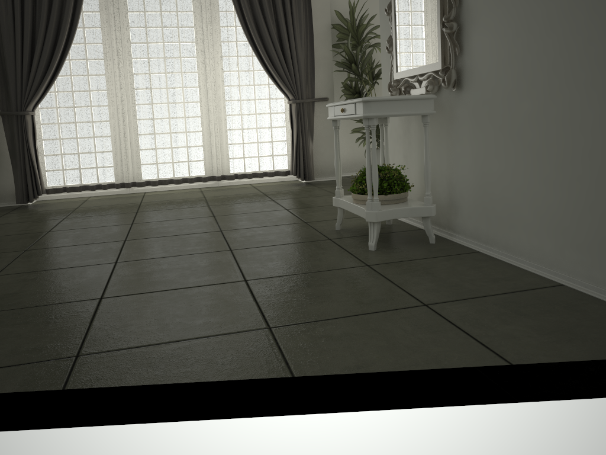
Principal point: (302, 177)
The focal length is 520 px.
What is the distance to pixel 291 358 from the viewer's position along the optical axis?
5.07ft

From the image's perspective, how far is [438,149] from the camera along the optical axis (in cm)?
302

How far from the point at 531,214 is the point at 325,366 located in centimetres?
128

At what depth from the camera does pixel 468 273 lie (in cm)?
228

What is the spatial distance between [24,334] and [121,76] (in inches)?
161

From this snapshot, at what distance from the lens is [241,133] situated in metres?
5.88

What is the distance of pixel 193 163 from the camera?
5791 millimetres

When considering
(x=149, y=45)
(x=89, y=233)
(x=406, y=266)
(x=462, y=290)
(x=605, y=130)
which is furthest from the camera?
(x=149, y=45)

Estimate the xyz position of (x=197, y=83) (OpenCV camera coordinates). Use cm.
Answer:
(-114, -103, 567)

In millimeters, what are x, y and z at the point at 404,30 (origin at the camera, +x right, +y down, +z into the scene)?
(620, -900, 3191)

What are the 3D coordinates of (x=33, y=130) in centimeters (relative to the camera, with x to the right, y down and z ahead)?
(-271, -48, 526)

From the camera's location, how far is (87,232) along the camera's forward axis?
3.71 metres

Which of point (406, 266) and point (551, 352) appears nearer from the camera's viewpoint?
point (551, 352)

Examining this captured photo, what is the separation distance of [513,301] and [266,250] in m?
1.39

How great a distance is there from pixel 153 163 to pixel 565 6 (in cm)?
449

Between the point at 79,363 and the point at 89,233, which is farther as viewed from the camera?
the point at 89,233

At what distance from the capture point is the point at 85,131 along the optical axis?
5506 mm

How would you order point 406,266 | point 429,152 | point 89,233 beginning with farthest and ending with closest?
point 89,233
point 429,152
point 406,266

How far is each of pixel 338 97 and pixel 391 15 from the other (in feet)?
10.2

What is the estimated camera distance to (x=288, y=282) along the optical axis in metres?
2.29

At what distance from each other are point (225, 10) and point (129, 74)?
4.07ft

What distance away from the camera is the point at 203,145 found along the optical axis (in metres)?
5.74
